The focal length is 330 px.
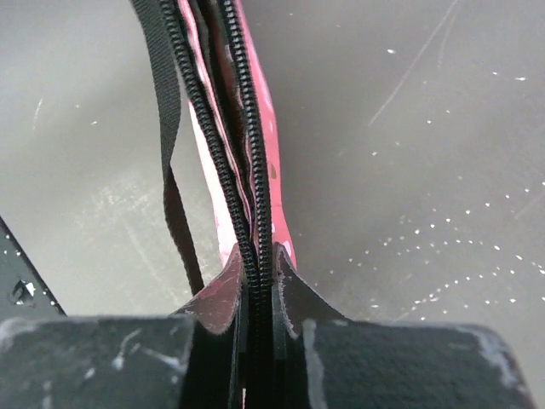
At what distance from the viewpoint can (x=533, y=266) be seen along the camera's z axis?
0.23 m

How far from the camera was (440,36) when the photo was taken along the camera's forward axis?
258 millimetres

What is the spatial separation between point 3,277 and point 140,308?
10.8 cm

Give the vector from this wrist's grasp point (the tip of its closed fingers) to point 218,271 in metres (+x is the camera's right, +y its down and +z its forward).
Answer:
(-0.035, 0.026, 0.091)

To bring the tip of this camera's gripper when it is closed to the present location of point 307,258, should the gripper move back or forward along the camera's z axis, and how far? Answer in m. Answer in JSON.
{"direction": "forward", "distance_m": 0.089}

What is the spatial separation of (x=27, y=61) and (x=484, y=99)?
368 mm

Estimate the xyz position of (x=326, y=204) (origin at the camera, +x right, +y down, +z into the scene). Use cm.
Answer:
(3.9, -0.2, 24.3)

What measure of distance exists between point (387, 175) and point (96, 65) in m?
0.25

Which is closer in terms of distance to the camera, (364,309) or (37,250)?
(364,309)

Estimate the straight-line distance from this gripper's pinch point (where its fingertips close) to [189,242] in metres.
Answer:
0.11

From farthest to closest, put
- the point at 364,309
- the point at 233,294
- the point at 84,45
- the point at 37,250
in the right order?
1. the point at 84,45
2. the point at 37,250
3. the point at 364,309
4. the point at 233,294

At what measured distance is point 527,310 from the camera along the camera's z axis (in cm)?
22.4

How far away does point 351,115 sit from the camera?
25.2 centimetres

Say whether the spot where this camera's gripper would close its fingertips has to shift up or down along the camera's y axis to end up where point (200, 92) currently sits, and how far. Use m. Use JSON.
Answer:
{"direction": "up", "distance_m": 0.056}

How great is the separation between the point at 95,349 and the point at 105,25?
0.32 m

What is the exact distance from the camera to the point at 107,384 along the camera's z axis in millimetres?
30

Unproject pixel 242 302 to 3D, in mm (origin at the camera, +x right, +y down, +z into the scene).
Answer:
(-8, 24, 85)

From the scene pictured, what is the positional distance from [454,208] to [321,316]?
0.20m

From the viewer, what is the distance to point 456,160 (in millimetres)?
242

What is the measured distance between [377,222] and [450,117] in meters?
0.10

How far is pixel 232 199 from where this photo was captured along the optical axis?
0.383 feet

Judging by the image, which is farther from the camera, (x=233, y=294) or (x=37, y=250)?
(x=37, y=250)

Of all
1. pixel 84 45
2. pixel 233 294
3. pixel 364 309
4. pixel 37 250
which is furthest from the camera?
pixel 84 45

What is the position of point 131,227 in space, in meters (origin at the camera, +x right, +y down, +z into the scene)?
(-0.106, 0.015, 0.249)

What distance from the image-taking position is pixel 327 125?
25.2 cm

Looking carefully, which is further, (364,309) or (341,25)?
(341,25)

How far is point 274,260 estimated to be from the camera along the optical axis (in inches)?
4.87
